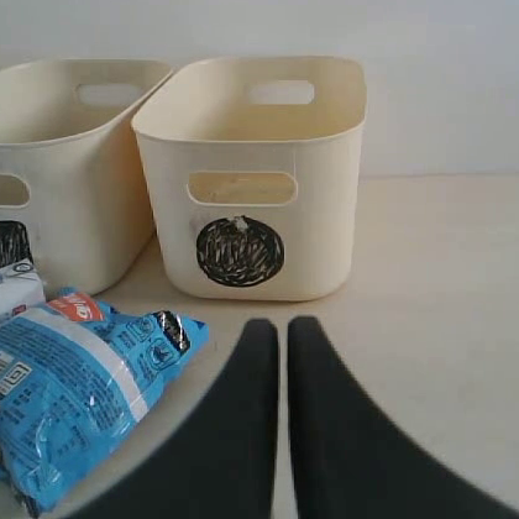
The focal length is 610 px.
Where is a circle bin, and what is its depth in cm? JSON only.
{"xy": [220, 210], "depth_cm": 44.5}
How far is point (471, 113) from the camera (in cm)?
65.6
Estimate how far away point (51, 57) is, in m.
0.65
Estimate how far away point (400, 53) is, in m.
0.63
